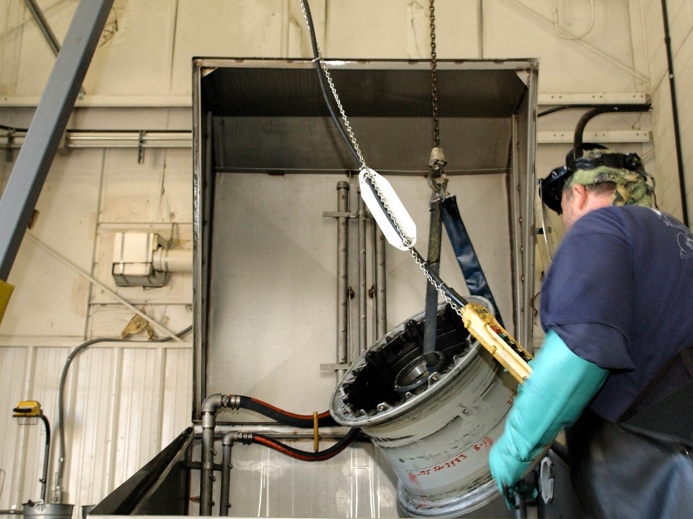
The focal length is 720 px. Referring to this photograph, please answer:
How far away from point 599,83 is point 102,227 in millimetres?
3107

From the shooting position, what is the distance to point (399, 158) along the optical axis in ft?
11.9

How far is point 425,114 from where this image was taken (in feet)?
11.2

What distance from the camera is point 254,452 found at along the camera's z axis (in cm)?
324

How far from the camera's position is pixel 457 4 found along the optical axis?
4513 mm

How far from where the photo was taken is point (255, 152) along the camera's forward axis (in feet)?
11.7

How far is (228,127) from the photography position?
3.47 m

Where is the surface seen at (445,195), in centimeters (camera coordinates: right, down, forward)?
(37, -25, 274)

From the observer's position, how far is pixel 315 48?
7.72ft

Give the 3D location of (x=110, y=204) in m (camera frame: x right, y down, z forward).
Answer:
(-1.41, -0.33, 4.27)

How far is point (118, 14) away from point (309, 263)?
2.24 m

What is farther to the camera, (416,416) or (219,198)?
(219,198)

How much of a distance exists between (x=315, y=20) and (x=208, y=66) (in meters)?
1.67

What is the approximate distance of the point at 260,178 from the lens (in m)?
3.65

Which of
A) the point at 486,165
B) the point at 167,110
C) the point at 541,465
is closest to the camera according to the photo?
the point at 541,465

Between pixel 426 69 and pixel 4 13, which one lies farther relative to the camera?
pixel 4 13

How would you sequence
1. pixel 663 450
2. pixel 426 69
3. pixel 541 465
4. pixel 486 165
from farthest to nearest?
pixel 486 165
pixel 426 69
pixel 541 465
pixel 663 450

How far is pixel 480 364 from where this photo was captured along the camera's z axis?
7.57 feet

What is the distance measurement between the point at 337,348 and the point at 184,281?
3.79 ft

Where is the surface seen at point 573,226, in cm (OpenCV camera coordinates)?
(48, -7, 154)

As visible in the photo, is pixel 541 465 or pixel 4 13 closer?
pixel 541 465

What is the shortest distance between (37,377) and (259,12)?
2.58m

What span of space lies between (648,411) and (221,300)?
8.00 ft
